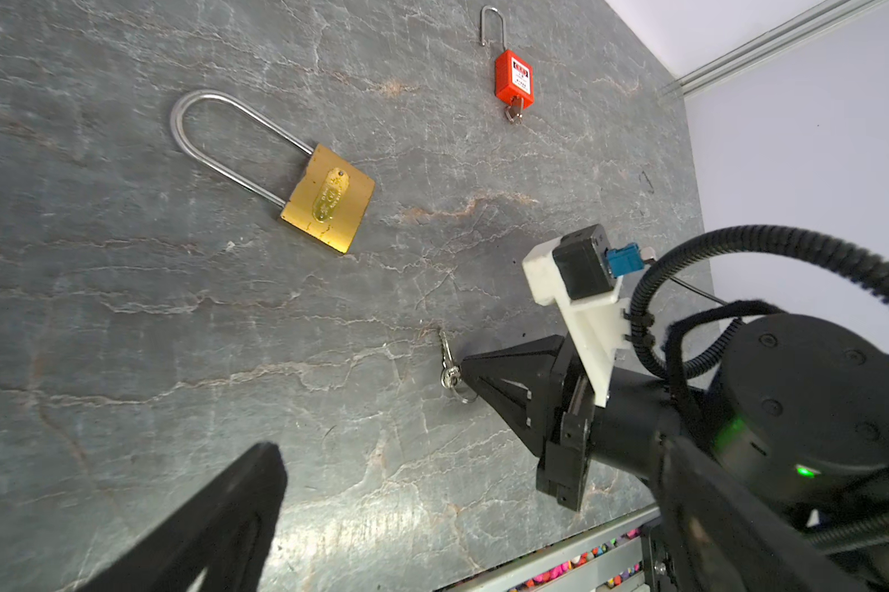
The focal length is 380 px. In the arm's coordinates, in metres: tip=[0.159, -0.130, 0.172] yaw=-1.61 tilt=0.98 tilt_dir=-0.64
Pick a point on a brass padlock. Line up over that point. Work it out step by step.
Brass padlock: pixel (327, 199)
Going straight down, the gripper lands at: (269, 416)
Offset right in the picture ~ 0.013 m
Offset up in the picture ~ 0.121 m
Picture right, in the arm's axes = (cos(yaw), sin(yaw)) = (cos(-1.61), sin(-1.61)) = (-0.039, -0.999)
Picture up, in the arm's axes = (-sin(yaw), cos(yaw)) = (0.999, -0.039)
Move = offset right * picture right + offset up * picture up = 0.013 * (-0.039, -0.999) + 0.121 * (0.999, -0.039) = (0.120, -0.018) m
New position = tip + move = (0.159, -0.130) + (0.120, -0.018) = (0.279, -0.148) m
Distance to move = sqrt(0.120**2 + (-0.018)**2) = 0.121 m
Lined up to begin with (within 0.02 m)? 0.121 >= 0.02, so no
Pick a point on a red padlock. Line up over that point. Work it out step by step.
Red padlock: pixel (513, 80)
Going straight down, the gripper lands at: (269, 416)
Offset right in the picture ~ 0.187 m
Offset up in the picture ~ 0.290 m
Picture right, in the arm's axes = (cos(yaw), sin(yaw)) = (cos(-1.61), sin(-1.61)) = (-0.039, -0.999)
Picture up, in the arm's axes = (-sin(yaw), cos(yaw)) = (0.999, -0.039)
Move = offset right * picture right + offset up * picture up = 0.187 * (-0.039, -0.999) + 0.290 * (0.999, -0.039) = (0.282, -0.198) m
New position = tip + move = (0.159, -0.130) + (0.282, -0.198) = (0.441, -0.328) m
Distance to move = sqrt(0.282**2 + (-0.198)**2) = 0.345 m
Lined up to begin with (within 0.02 m)? 0.345 >= 0.02, so no
